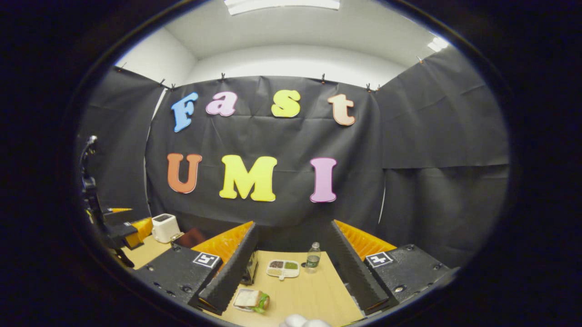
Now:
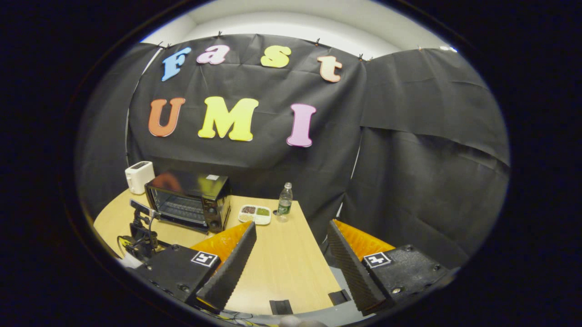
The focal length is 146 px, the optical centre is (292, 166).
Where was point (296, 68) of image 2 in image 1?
[309, 115]
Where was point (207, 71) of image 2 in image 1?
[219, 124]
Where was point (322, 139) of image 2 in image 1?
[345, 190]
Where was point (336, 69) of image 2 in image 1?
[349, 109]
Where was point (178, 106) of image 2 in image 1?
[196, 163]
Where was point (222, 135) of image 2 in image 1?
[244, 196]
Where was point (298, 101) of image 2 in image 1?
[317, 154]
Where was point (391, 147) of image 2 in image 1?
[416, 187]
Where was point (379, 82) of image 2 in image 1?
[393, 116]
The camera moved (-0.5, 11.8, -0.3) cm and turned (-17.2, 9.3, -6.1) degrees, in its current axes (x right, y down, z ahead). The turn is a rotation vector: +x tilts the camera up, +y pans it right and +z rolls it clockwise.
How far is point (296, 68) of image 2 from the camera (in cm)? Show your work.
Match in image 1: (309, 115)
Lens distortion: too large to triangulate
Depth: about 72.6 cm
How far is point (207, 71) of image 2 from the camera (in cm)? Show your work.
Match in image 1: (219, 124)
Lens distortion: too large to triangulate
Depth: about 62.0 cm
